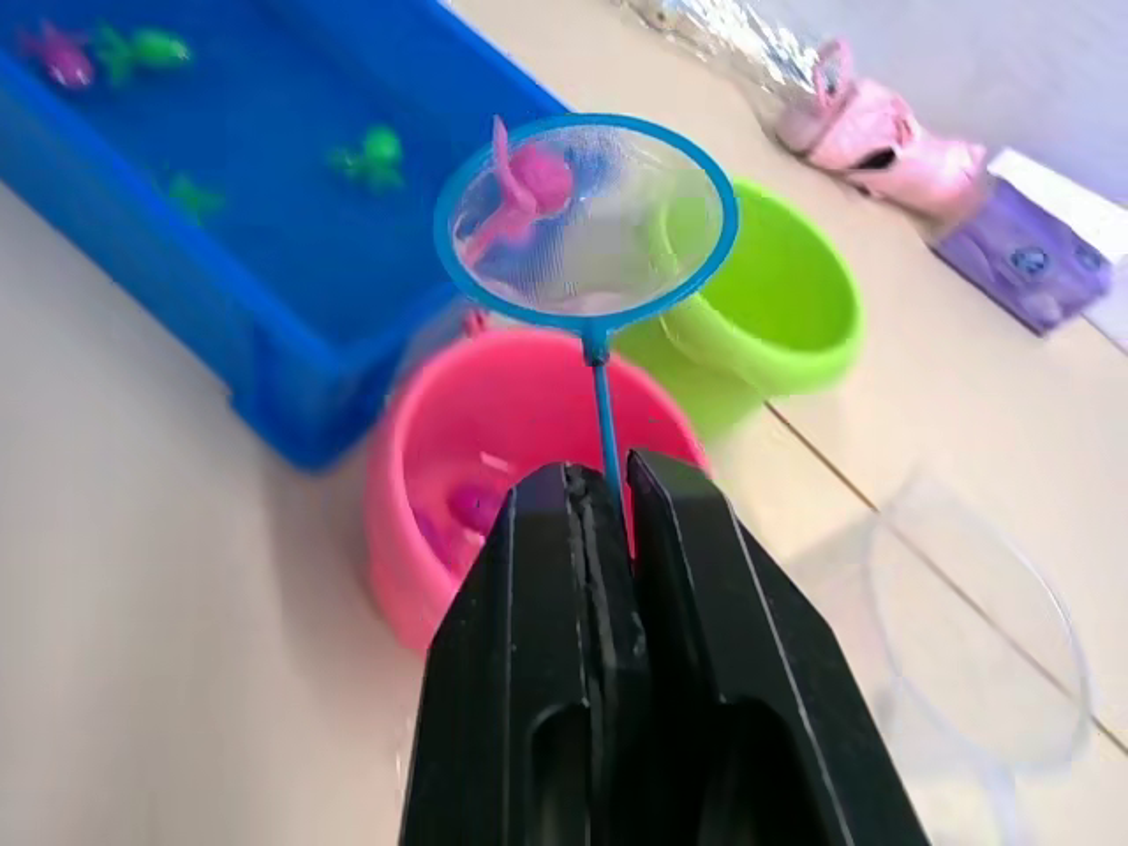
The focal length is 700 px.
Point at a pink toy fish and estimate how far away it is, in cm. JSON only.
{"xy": [60, 53], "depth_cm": 27.4}
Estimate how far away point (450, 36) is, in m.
0.313
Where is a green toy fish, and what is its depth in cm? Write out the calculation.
Pixel: (150, 48)
Edges: (99, 59), (175, 36)
Span in pixels = √((175 - 99)² + (59 - 36)²) = 79 px
Physical span ≈ 3.5 cm
Depth = focal length × physical span / span in pixels = 700 × 3.5 / 79 = 31.0 cm
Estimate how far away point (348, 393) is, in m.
0.224
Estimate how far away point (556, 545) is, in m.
0.068
